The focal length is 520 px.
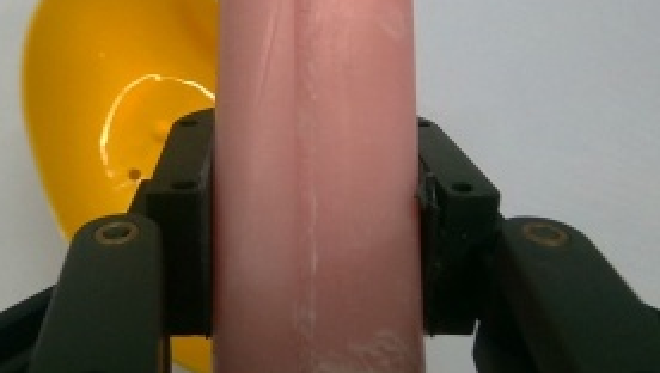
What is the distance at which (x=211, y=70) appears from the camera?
0.167 m

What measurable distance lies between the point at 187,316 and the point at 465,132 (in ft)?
0.510

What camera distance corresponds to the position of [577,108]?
0.726 feet

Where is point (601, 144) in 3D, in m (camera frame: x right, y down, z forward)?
(0.107, -0.017, 0.220)

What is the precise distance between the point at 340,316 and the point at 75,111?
115mm

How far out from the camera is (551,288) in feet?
0.225

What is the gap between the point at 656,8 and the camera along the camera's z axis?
9.34 inches

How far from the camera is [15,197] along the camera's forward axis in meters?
0.170

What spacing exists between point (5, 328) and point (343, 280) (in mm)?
46

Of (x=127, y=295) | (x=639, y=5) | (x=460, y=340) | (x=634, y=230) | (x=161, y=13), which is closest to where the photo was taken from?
(x=127, y=295)

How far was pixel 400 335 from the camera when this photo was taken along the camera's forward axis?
76 mm

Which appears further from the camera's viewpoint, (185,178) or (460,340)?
(460,340)

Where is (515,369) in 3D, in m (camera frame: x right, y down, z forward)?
(0.025, 0.025, 0.075)

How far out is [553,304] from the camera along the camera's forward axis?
0.065 meters

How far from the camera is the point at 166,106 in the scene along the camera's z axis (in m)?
0.164

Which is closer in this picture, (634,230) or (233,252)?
(233,252)

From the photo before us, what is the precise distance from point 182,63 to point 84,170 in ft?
0.155

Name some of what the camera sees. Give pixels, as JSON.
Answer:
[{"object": "pink sausage", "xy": [312, 175]}]
